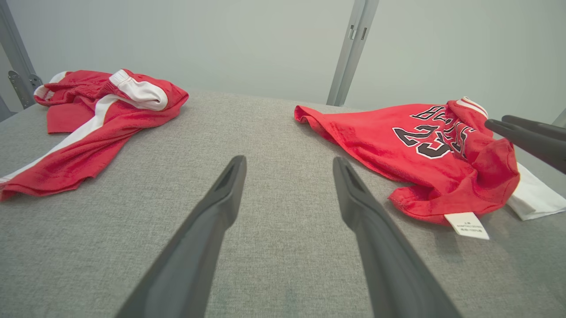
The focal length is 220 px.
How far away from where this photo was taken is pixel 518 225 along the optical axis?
0.803 ft

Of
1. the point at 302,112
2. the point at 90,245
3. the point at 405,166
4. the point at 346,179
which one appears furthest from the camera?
the point at 302,112

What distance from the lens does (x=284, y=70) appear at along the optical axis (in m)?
0.71

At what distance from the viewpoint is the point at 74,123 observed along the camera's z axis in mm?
260

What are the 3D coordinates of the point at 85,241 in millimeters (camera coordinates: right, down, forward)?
(-154, 70, 161)

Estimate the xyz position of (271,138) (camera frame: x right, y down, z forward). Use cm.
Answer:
(-1.6, -1.8, 30.2)

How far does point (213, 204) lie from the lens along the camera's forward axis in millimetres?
74

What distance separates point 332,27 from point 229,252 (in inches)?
26.89

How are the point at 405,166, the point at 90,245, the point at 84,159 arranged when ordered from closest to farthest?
1. the point at 90,245
2. the point at 84,159
3. the point at 405,166

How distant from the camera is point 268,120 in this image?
0.34 meters

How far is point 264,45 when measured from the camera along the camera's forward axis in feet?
2.17

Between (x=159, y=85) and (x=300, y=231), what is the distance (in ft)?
0.79

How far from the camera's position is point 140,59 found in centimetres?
65.7

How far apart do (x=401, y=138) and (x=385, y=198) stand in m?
0.15

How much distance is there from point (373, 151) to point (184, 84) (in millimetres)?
654

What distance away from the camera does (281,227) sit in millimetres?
196

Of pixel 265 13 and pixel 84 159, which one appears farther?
pixel 265 13

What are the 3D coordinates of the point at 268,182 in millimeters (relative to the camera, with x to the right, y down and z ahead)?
(-16, 33, 235)

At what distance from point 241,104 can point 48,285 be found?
0.32 metres

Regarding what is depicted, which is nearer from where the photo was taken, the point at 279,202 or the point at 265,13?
the point at 279,202

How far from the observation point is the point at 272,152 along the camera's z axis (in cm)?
27.7

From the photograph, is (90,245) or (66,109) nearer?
(90,245)

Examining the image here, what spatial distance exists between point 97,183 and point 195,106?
0.19m
